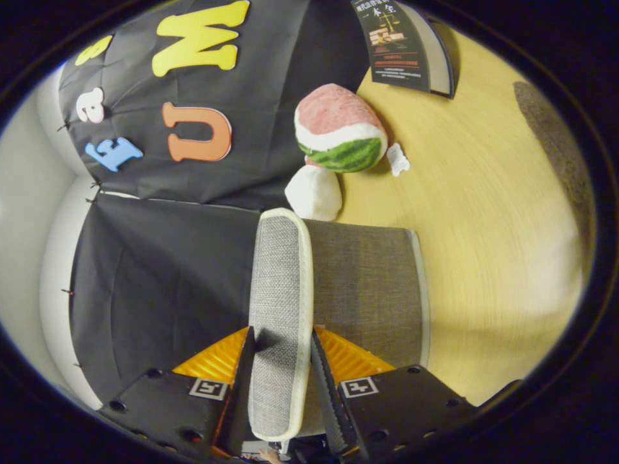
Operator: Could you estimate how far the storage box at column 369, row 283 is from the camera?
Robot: About 0.175 m
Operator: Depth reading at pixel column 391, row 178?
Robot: About 0.305 m
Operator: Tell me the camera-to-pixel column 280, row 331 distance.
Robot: About 0.118 m
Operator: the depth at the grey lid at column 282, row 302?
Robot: About 0.127 m
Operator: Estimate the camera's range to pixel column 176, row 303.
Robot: About 0.804 m
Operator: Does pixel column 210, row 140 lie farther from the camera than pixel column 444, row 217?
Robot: Yes
